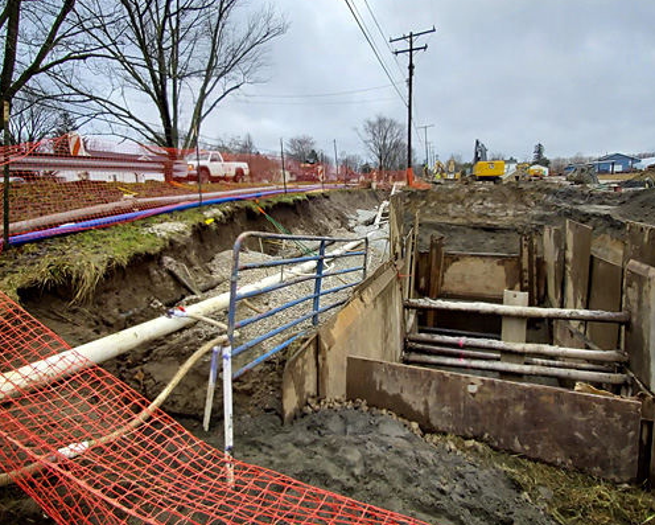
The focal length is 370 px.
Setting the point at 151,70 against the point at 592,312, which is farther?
the point at 151,70

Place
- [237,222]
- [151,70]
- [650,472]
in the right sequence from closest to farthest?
[650,472]
[237,222]
[151,70]

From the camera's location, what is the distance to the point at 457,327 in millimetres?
10883

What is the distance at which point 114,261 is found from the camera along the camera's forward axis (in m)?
4.66

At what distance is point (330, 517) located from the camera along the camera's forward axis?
7.19 ft

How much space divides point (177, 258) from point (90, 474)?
424cm

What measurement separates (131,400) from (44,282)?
6.03 ft

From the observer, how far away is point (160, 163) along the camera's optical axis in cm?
970

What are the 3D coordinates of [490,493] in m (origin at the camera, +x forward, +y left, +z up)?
(2.78, -1.17, -1.65)

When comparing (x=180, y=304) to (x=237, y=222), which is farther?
(x=237, y=222)

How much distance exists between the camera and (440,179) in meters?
35.0

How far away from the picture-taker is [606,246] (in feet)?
26.5

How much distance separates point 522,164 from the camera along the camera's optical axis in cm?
4524

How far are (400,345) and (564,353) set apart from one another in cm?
266

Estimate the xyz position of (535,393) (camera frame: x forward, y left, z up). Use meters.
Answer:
(3.49, -1.89, -1.18)

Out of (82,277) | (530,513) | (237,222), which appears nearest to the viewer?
(530,513)

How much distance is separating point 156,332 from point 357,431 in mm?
1985

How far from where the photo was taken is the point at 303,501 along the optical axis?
90.8 inches

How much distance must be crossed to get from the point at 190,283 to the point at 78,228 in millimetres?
1719

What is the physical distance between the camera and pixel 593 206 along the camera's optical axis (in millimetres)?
11648

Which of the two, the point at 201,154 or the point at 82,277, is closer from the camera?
the point at 82,277

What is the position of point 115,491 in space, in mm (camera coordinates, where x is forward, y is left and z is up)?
(2114, 1183, -1270)

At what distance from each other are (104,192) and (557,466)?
8260 millimetres
